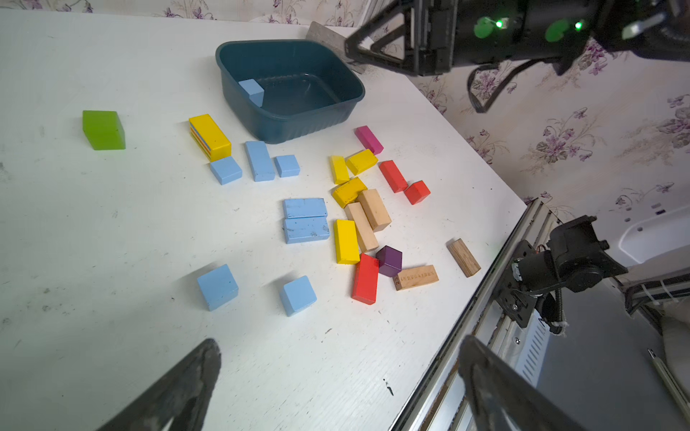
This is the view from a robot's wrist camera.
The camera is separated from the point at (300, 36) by 23.8 inches.
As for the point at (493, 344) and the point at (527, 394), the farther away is the point at (493, 344).
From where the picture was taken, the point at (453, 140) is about 25.6 inches away.
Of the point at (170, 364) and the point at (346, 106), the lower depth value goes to the point at (170, 364).
